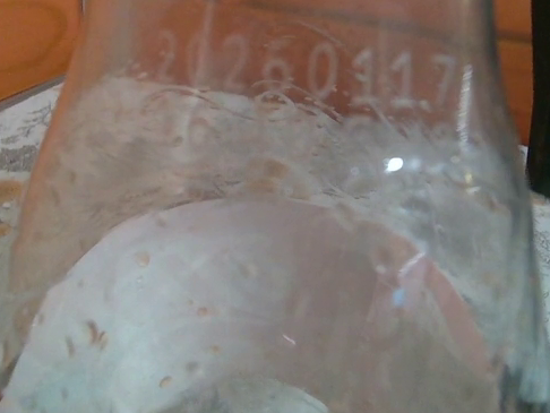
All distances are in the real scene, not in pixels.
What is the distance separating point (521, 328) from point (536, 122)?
198 millimetres

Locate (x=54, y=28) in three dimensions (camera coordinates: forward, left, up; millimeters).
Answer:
(620, 327, 264)

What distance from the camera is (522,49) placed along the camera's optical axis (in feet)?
1.908

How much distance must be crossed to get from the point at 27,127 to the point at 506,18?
60.1cm

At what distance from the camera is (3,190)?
36.6 cm

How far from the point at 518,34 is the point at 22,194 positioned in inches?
24.04

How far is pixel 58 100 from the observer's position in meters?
0.518

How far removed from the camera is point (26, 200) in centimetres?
33.8

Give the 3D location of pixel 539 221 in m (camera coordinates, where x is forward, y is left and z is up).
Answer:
(0.437, -0.253, -0.014)

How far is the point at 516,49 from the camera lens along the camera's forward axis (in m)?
0.583

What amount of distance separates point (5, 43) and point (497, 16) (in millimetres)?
638

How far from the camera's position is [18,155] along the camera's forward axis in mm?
417

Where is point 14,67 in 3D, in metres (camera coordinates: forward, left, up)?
(0.564, 0.353, 0.188)

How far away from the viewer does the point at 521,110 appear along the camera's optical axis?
0.623 metres

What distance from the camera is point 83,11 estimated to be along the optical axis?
0.669 m

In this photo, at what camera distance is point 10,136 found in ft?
1.468
